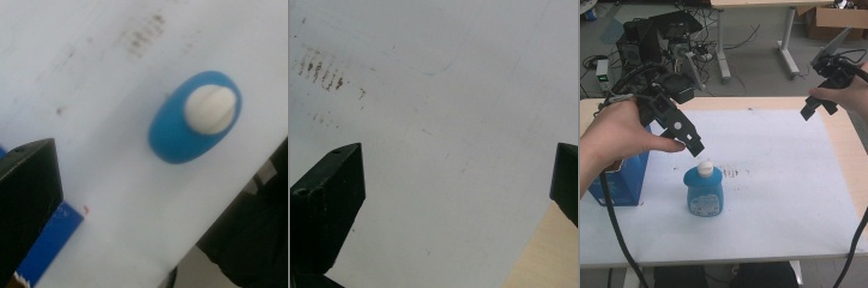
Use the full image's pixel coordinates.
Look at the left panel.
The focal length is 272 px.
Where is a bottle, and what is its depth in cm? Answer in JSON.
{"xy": [172, 135], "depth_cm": 20.3}
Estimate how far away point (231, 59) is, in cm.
37.0
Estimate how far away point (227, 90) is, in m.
0.175
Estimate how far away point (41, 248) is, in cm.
25.0
